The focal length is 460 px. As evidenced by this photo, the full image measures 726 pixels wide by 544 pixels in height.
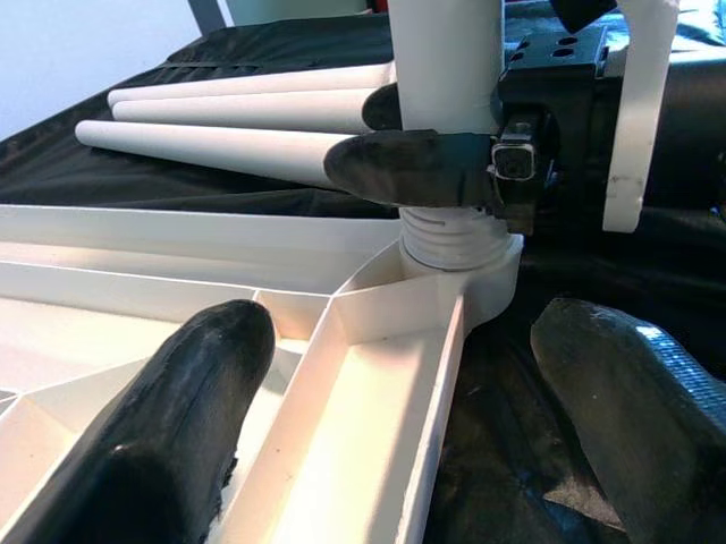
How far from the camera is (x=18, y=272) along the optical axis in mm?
272

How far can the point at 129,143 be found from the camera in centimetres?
43.0

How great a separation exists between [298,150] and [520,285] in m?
0.163

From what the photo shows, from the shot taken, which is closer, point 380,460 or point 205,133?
point 380,460

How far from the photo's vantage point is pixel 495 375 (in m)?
0.184

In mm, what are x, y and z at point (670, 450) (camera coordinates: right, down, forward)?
(41, 25, 62)

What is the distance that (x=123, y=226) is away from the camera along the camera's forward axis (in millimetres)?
291

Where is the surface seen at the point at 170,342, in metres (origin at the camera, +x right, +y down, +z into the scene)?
(-0.033, 0.012, 0.075)

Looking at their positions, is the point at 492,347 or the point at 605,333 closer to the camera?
the point at 605,333

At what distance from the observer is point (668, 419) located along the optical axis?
6.2 centimetres

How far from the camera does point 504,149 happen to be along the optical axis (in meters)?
0.137

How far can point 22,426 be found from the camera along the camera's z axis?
17.7 cm

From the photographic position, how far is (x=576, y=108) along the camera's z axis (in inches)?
5.19

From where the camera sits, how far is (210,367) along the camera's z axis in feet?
0.235

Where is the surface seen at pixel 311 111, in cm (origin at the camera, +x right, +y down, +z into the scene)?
(-4.2, -11.6, 33.5)

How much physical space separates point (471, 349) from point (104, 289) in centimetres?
19.6

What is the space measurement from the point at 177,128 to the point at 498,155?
33.0cm

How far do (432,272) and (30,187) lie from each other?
44.2cm

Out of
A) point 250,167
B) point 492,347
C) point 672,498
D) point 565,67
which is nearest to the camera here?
point 672,498

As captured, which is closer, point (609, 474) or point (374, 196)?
point (609, 474)

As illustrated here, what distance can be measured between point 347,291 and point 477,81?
3.81 inches

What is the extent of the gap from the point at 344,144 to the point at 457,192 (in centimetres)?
4.5

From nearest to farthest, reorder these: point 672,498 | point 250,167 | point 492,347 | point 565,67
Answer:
point 672,498, point 565,67, point 492,347, point 250,167
